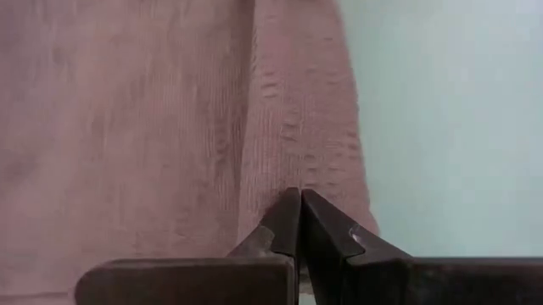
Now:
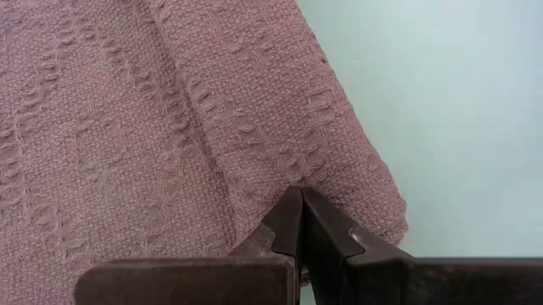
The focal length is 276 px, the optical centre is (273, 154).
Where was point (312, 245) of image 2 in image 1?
on the gripper
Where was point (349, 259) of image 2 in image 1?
on the gripper
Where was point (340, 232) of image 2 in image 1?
on the gripper
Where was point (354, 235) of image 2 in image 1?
on the gripper
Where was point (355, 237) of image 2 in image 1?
on the gripper
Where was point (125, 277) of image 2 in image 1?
on the gripper
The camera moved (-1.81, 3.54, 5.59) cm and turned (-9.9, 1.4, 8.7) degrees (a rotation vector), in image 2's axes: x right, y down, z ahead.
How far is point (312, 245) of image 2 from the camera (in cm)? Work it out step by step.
In image 1: it moves with the camera, so can't triangulate
Estimated depth ≈ 8.3 cm
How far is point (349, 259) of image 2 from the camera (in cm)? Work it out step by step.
In image 1: it moves with the camera, so can't triangulate
Estimated depth ≈ 5.7 cm
